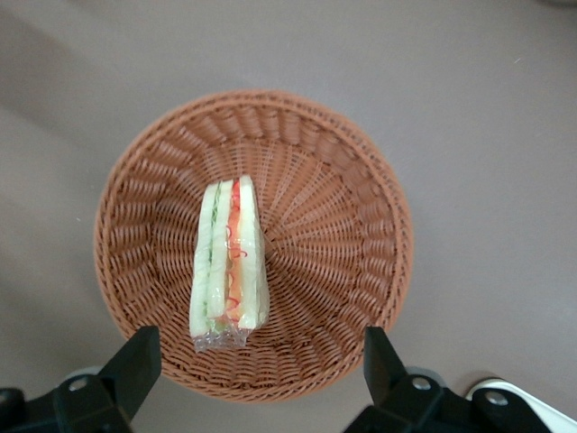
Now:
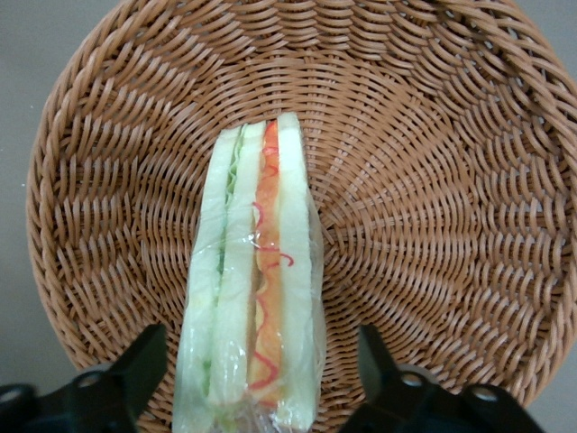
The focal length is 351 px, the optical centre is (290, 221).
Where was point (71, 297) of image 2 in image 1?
[118, 286]
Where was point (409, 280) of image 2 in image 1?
[322, 270]
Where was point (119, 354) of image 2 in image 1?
[145, 322]
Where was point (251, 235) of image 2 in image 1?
[226, 242]
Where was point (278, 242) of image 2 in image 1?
[239, 245]
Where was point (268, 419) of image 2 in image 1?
[236, 324]
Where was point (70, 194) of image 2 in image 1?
[119, 224]
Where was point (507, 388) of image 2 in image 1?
[373, 326]
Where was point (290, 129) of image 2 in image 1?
[246, 185]
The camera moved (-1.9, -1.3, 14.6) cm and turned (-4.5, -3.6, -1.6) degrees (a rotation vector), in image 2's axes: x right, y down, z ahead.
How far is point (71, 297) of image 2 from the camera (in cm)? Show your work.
In image 1: (118, 286)
Lens distortion: small
With the camera's turn undone = (118, 286) rotated by (4.5, 3.6, 1.6) degrees = (145, 252)
Parallax in x = 145 - 71 = 74 px
Pixels from centre = 145 - 290 = -145 px
Depth = (focal length · move right - pixels from centre · move ahead) / parallax = (351 · (-1.9) - (-145) · 14.6) / 74 = (-666.9 - (-2117)) / 74 = 1450.1 / 74 = 19.6 cm
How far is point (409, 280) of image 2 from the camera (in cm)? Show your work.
In image 1: (322, 270)
Lens distortion: small
With the camera's turn undone = (322, 270) rotated by (4.5, 3.6, 1.6) degrees = (343, 244)
Parallax in x = 343 - 409 = -66 px
Pixels from centre = 343 - 290 = 53 px
Depth = (focal length · move right - pixels from centre · move ahead) / parallax = (351 · (-1.9) - 53 · 14.6) / (-66) = (-666.9 - 773.8) / (-66) = -1440.7 / (-66) = 21.8 cm
